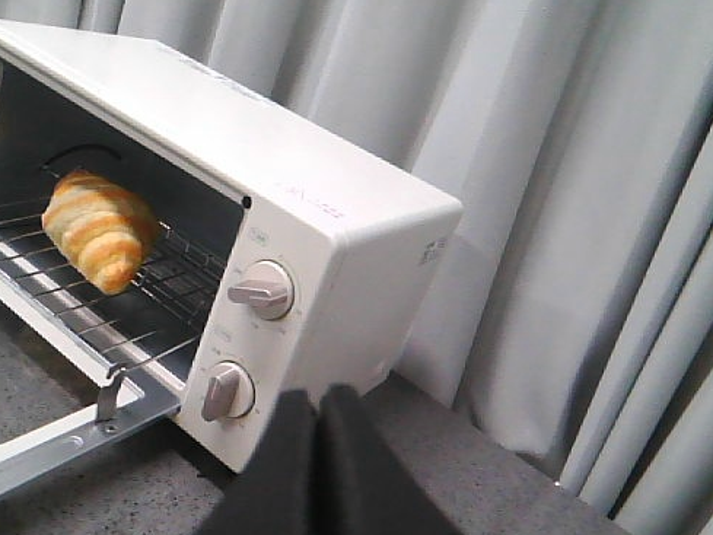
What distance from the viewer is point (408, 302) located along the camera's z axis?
1.879 ft

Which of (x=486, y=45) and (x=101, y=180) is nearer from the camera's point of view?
(x=101, y=180)

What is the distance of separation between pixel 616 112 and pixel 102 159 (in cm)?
46.3

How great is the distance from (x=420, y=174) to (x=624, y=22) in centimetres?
21.8

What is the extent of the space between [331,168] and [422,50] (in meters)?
0.230

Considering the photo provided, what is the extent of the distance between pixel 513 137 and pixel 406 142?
125 millimetres

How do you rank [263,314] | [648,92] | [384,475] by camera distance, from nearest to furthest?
1. [384,475]
2. [263,314]
3. [648,92]

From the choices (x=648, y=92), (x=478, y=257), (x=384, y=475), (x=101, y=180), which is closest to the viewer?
(x=384, y=475)

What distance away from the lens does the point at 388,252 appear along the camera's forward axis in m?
0.476

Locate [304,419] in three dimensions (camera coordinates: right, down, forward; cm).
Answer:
(-0.7, 2.1, 10.0)

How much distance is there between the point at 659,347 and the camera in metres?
0.617

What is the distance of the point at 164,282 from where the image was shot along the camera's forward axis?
25.18 inches

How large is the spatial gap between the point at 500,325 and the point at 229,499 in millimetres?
649

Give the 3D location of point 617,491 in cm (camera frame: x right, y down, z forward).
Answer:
(23.3, 20.0, 66.1)

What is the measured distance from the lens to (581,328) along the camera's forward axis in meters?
0.660

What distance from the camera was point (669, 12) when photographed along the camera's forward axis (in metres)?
0.592

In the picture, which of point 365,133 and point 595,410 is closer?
point 595,410

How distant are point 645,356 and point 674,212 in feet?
0.409

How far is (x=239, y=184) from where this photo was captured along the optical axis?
432 millimetres

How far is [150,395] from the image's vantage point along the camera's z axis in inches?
19.09

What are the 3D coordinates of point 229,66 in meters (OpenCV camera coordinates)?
(-0.139, -0.220, 0.772)

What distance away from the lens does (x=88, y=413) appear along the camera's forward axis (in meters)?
0.451

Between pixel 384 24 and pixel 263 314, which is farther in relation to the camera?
pixel 384 24
